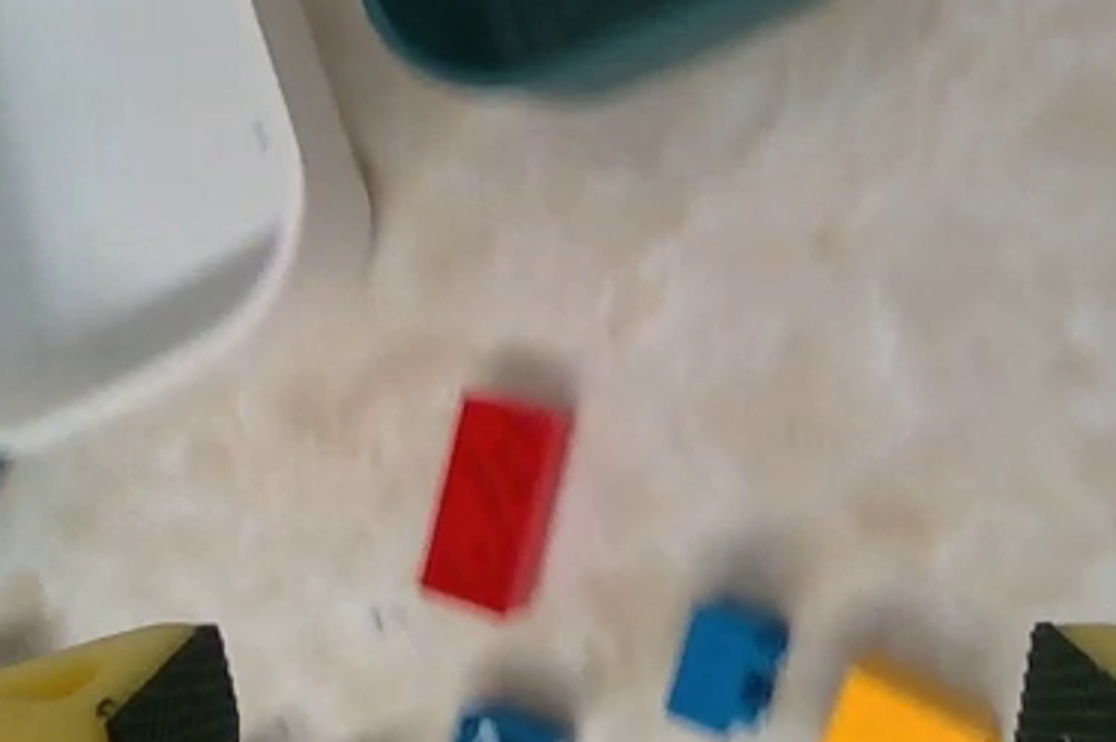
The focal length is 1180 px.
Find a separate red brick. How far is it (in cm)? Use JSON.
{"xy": [513, 447], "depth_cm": 36.2}
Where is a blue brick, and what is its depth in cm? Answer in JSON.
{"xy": [737, 644], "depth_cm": 32.1}
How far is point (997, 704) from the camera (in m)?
0.325
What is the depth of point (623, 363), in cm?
37.7
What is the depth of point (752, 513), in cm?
35.6
